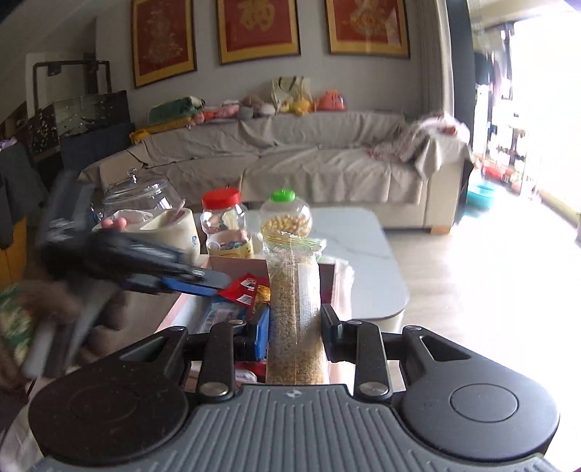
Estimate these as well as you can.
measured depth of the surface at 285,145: 6.5 feet
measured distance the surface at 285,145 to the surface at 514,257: 6.0 feet
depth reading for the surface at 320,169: 4.9 feet
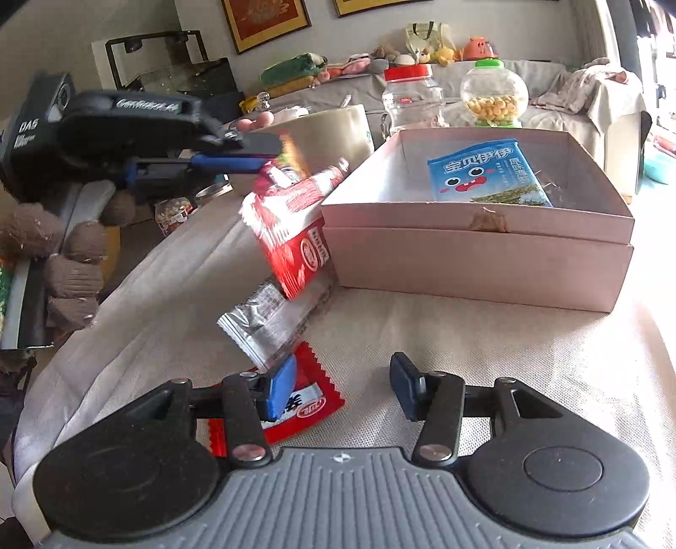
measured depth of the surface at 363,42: 5.7 feet
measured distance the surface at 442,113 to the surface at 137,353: 1.4 feet
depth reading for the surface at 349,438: 0.5 feet
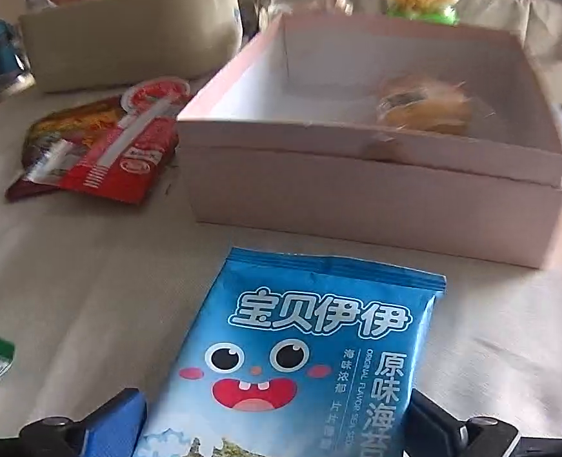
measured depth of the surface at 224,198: 0.9 feet
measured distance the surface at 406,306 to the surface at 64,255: 0.7 feet
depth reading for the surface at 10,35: 2.1 feet
